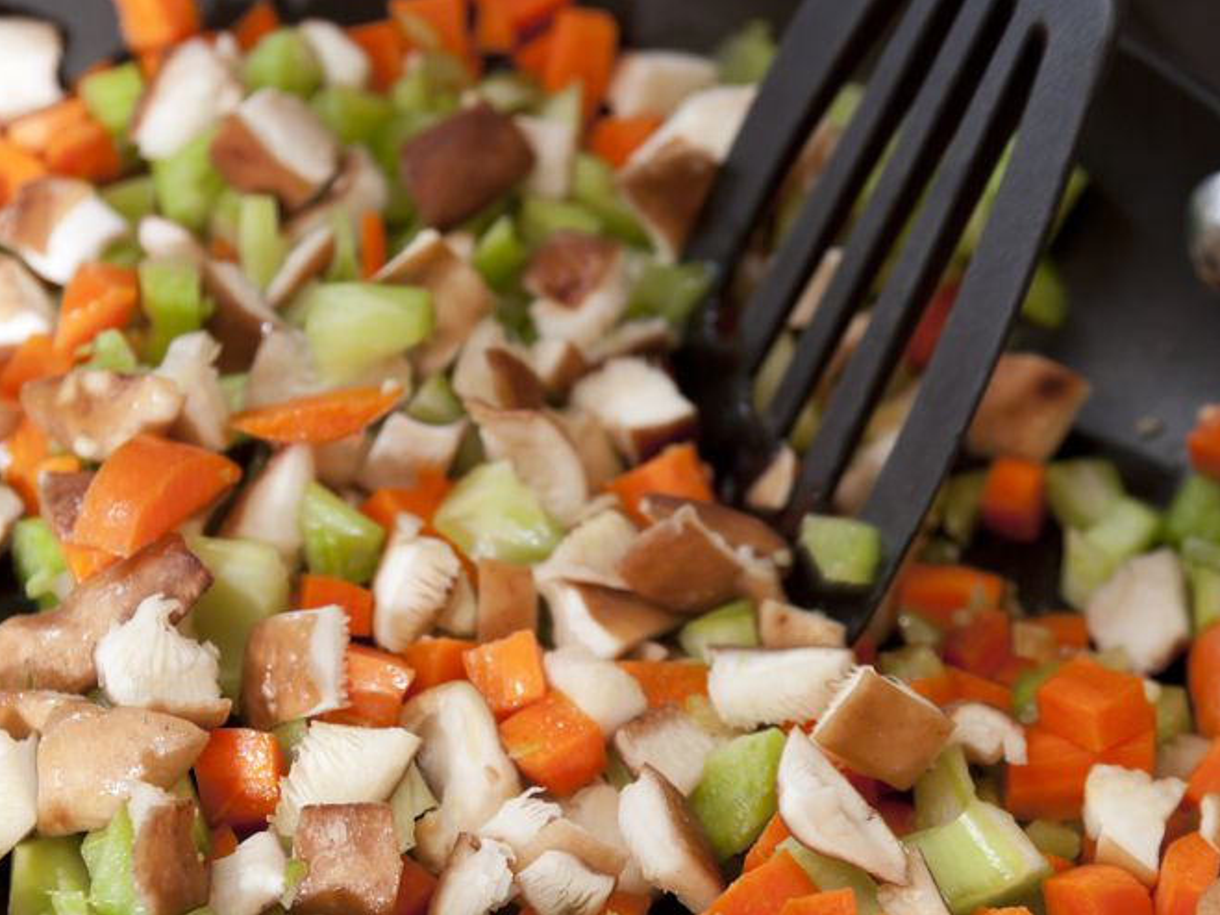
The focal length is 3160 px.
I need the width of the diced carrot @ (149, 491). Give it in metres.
Approx. 0.012 metres.
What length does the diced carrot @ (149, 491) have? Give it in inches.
Approx. 0.8 inches.
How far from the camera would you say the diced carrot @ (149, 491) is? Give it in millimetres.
Approx. 384 millimetres.
